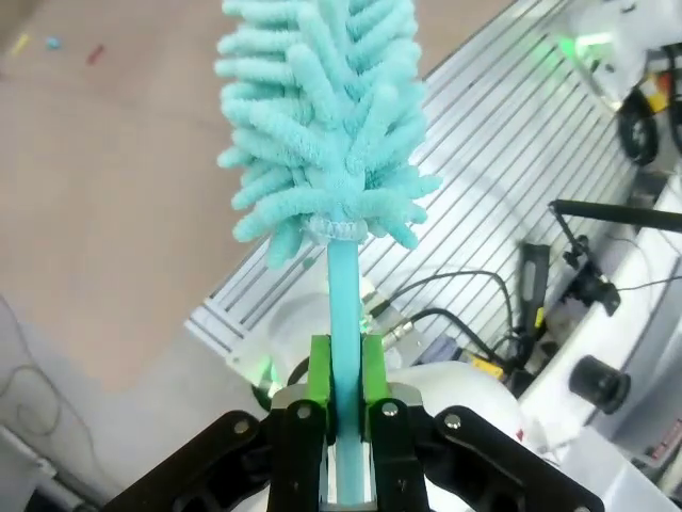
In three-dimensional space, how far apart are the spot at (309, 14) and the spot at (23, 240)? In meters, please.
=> Approx. 0.443 m.
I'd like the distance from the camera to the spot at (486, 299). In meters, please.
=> Approx. 0.650 m.
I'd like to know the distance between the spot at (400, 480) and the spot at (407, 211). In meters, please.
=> Approx. 0.074 m.
